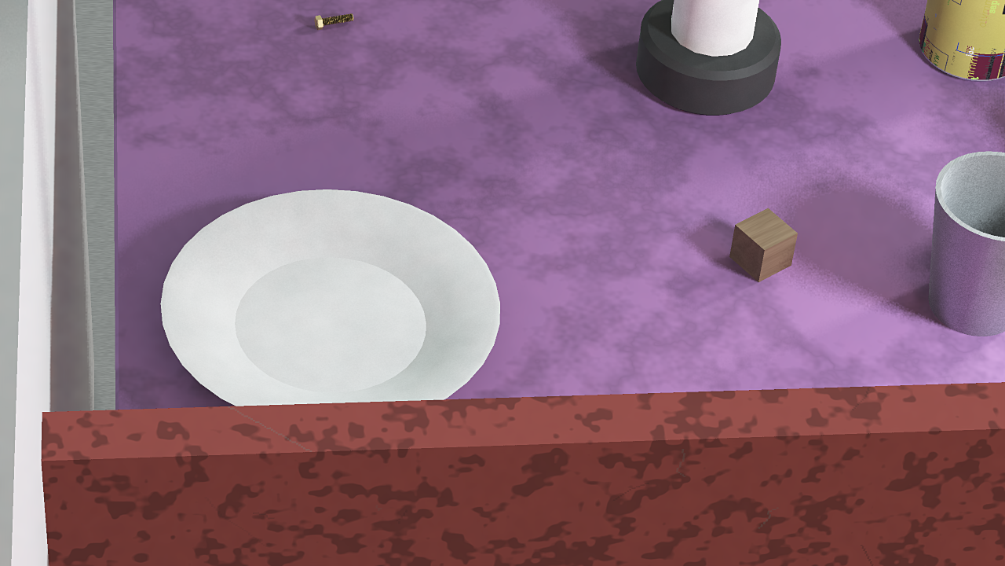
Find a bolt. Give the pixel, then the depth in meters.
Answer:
(332,20), 1.664 meters

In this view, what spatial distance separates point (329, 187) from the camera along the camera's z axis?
1562 mm

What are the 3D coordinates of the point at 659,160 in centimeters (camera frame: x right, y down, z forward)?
(9.3, -7.3, 159.9)

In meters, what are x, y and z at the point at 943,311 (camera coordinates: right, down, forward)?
(0.248, 0.016, 1.509)

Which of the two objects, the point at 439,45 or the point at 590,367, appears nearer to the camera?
the point at 590,367

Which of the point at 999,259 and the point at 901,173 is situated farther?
the point at 901,173

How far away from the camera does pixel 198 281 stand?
58.22 inches

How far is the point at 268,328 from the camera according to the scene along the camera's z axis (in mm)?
1471

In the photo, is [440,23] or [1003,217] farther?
[440,23]

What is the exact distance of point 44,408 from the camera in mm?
1383

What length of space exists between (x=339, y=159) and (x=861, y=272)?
0.312m

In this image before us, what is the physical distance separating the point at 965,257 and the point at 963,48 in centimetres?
23.1

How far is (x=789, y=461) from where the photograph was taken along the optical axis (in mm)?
842

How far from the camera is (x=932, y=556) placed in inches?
34.76

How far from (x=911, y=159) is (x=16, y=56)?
1.901ft

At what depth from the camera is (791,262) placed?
5.048 ft

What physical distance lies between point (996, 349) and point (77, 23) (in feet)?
4.563

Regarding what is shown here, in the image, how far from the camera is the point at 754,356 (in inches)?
58.52
